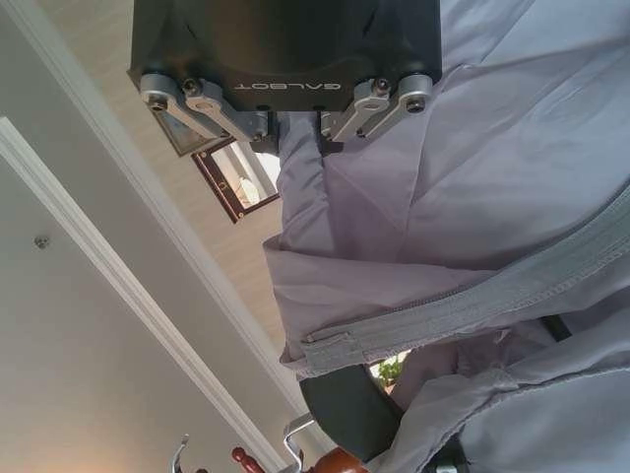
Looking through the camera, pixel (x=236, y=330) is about 420 centimetres away.
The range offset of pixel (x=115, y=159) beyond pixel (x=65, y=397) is 144 centimetres.
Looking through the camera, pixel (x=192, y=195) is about 371 centimetres away.
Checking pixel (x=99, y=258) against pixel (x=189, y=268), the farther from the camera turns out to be pixel (x=189, y=268).
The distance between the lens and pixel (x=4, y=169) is 239 centimetres.
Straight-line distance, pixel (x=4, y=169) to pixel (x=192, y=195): 152 centimetres.
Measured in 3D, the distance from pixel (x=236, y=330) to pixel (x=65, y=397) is 222 centimetres.
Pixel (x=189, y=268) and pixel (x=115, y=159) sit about 122 centimetres from each other.
